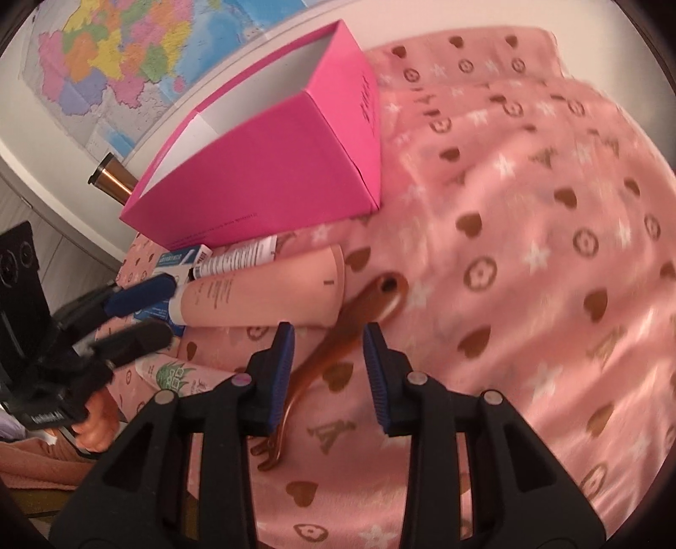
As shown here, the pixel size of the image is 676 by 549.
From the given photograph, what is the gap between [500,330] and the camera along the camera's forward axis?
4.16 inches

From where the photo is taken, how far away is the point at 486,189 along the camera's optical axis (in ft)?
0.48

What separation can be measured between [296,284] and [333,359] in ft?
0.19

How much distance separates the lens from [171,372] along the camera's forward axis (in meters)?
0.18

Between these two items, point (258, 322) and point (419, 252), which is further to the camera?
point (258, 322)

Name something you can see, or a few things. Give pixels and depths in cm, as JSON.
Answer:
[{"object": "comb", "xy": [338, 338], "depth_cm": 14.3}]

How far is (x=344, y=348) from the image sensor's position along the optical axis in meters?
0.14

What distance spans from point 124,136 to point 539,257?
795 mm

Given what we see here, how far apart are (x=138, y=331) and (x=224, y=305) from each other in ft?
0.28

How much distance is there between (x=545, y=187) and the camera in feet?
0.41

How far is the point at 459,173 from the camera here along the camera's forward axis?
0.539 ft

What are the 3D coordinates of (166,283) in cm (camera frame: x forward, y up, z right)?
(14.8, -1.2, -10.6)

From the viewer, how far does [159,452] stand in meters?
0.04

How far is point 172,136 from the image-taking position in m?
0.32

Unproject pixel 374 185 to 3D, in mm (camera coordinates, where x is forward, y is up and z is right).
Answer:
(184, 59, 35)

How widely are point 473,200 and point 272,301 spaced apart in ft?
0.50

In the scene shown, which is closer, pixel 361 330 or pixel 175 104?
pixel 361 330

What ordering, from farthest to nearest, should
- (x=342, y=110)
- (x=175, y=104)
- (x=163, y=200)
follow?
(x=175, y=104)
(x=163, y=200)
(x=342, y=110)
